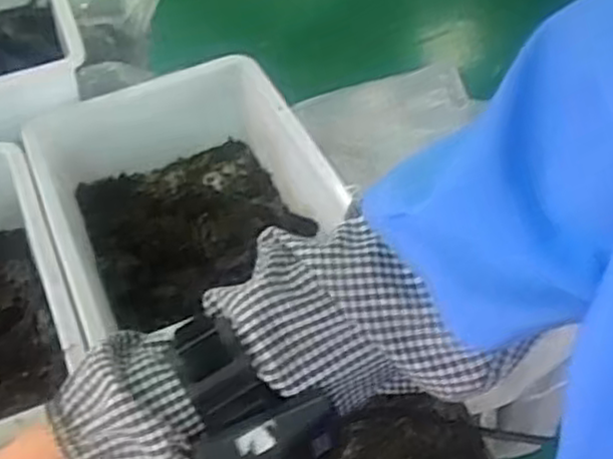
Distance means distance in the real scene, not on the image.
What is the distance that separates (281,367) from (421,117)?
1.146 m

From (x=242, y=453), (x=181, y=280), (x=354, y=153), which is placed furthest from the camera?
(x=354, y=153)

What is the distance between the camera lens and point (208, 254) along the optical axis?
795 mm

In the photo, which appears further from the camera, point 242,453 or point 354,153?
point 354,153

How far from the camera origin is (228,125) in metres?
0.922

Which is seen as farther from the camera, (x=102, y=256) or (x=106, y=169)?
(x=106, y=169)

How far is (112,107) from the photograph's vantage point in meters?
0.868

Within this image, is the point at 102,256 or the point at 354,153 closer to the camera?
the point at 102,256

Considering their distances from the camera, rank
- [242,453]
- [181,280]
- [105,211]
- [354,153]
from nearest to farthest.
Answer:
[242,453], [181,280], [105,211], [354,153]

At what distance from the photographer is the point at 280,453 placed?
34.0 centimetres

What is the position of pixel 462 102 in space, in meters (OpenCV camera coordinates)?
(0.292, -0.238, 1.438)

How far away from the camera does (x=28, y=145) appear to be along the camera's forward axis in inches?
32.42

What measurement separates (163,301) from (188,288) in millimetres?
29

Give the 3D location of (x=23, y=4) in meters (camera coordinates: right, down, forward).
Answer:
(-0.390, -0.309, 1.034)

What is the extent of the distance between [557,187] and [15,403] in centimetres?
51.5

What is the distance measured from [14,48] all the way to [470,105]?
2.744 ft

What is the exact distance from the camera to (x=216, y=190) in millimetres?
843

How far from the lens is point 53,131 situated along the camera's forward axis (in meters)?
0.849

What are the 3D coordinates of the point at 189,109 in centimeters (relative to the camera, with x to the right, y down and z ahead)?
(-14.1, -14.3, 89.8)

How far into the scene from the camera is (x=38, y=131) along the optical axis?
0.833 meters

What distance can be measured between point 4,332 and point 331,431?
435 mm

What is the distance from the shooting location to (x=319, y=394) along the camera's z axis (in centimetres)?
36.2

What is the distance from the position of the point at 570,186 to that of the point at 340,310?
0.124 metres
